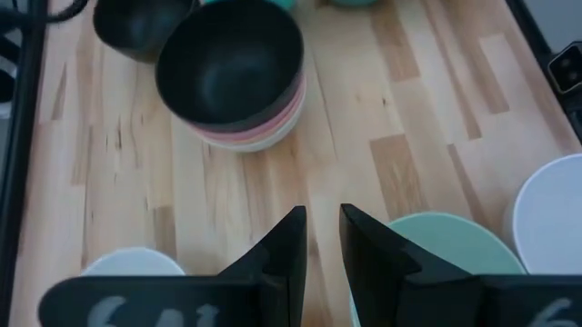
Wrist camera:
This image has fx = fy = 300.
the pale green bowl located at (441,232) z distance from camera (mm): 274
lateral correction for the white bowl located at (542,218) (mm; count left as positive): -231
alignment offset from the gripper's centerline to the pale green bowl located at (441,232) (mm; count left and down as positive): -127, 96
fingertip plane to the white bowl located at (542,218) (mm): 153
